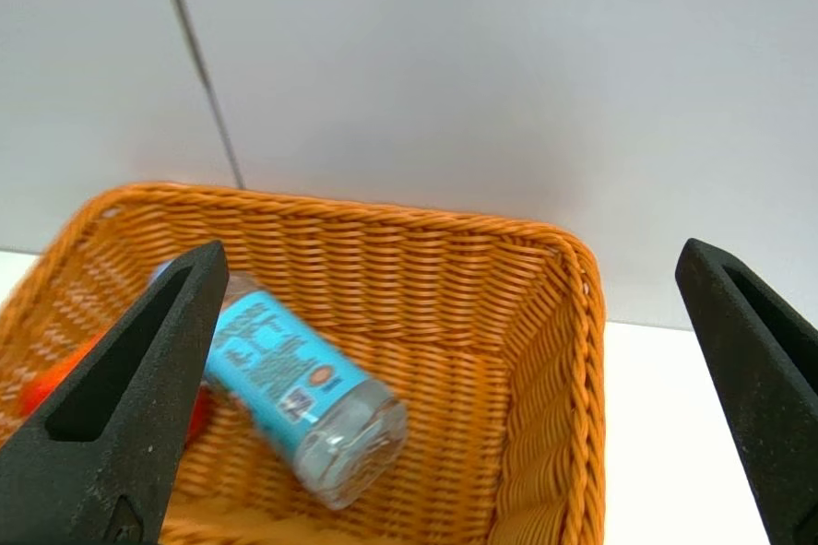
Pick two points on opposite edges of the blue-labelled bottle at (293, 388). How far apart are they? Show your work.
Actual span ≈ 5.4 cm
Edges: (255, 426), (335, 348)
Apparent span = √((335 - 255)² + (426 - 348)²) = 112 px
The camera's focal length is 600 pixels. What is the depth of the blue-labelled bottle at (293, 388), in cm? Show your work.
Distance from the camera = focal length · actual span / apparent span = 600 · 5.4 / 112 = 28.9 cm
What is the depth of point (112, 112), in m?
0.325
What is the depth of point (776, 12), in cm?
22.7
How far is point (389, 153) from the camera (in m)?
0.314
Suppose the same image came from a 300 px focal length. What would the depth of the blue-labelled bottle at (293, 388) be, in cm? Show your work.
Distance from the camera = focal length · actual span / apparent span = 300 · 5.4 / 112 = 14.5 cm
